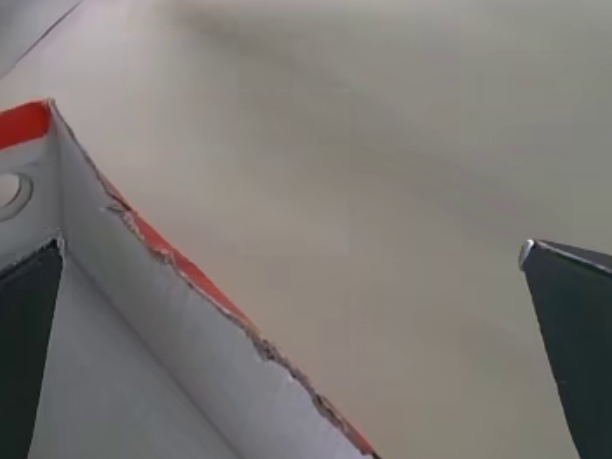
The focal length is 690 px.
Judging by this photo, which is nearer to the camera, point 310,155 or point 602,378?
point 602,378

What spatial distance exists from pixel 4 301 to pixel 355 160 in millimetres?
276

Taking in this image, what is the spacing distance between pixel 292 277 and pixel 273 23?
0.19 metres

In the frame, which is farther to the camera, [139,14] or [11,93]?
[139,14]

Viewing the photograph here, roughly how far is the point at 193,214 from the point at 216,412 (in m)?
0.10

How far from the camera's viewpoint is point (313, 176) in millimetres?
332

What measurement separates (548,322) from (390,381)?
175mm

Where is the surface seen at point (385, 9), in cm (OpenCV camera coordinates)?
(4.9, -14.0, 44.4)

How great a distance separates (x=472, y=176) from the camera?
1.161ft

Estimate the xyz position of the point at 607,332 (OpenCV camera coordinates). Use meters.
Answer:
(0.035, 0.012, 0.084)

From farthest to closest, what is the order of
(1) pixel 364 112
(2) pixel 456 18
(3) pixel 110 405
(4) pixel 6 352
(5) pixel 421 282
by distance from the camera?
(2) pixel 456 18 > (1) pixel 364 112 > (5) pixel 421 282 > (3) pixel 110 405 > (4) pixel 6 352

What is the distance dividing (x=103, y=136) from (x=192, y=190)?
0.176 ft

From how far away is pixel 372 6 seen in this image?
44.3 cm

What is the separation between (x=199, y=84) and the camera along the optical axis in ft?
1.18

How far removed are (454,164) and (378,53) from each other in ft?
0.31

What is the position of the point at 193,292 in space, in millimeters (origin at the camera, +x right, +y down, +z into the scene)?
(-32, 18, 192)

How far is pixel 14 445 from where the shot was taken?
0.08 m

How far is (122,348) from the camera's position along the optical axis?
0.25m

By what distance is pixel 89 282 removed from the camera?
0.26 m

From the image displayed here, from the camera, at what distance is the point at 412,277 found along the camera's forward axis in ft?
0.99

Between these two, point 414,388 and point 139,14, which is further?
point 139,14

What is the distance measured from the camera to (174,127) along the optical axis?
33.5cm

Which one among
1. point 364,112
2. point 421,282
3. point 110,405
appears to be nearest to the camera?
point 110,405
